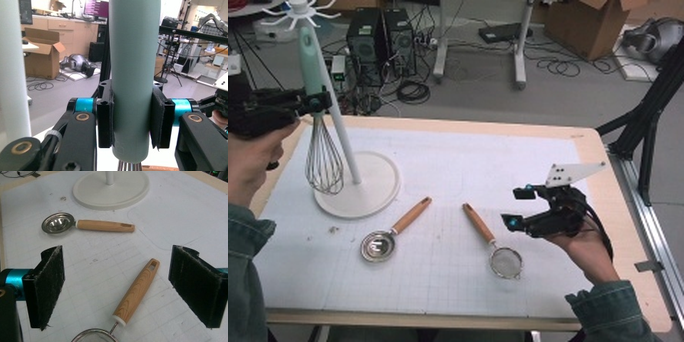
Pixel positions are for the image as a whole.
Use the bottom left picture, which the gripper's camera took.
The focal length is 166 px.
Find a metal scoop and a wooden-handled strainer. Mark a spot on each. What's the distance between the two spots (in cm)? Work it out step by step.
Metal scoop: pixel (91, 224), depth: about 34.3 cm
Wooden-handled strainer: pixel (136, 292), depth: about 23.2 cm
Offset in the image plane: about 13.2 cm
Depth offset = 34.3 - 23.2 = 11.1 cm
Straight-line distance = sqrt(offset in the image plane^2 + depth offset^2) = sqrt(13.2^2 + 11.1^2) = 17.2 cm
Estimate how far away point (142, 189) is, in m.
0.414
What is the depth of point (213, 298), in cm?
7.1
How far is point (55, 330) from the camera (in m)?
0.234
